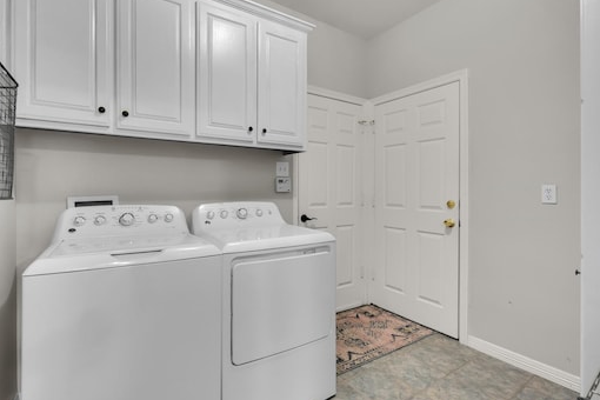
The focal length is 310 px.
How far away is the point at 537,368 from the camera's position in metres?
2.13

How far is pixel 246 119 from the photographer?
77.8 inches

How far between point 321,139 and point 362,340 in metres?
1.72

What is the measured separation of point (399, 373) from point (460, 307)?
0.81 m

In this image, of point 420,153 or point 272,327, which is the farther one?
point 420,153

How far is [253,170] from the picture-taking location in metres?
2.39

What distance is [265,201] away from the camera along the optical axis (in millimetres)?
2409

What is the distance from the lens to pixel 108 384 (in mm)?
1134

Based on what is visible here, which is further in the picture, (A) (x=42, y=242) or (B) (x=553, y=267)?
(B) (x=553, y=267)

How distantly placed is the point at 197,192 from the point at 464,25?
94.9 inches

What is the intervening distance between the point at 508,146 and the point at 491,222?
0.55m

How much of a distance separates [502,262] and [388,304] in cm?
109

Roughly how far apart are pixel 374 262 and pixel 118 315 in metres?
2.49

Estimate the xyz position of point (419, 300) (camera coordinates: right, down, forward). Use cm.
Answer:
(102, 87, 280)

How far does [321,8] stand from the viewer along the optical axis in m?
2.74

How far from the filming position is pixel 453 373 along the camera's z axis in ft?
6.86

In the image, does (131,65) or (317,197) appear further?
(317,197)

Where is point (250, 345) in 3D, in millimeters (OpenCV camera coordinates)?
(-243, 689, 1479)

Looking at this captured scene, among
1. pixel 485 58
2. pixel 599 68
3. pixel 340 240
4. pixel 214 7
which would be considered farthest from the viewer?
pixel 340 240

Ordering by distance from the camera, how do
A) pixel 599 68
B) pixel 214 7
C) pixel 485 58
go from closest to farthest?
1. pixel 599 68
2. pixel 214 7
3. pixel 485 58

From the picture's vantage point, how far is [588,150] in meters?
1.51

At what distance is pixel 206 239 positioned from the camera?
65.2 inches

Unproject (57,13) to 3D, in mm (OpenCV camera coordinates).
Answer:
(-1139, -873, 1379)
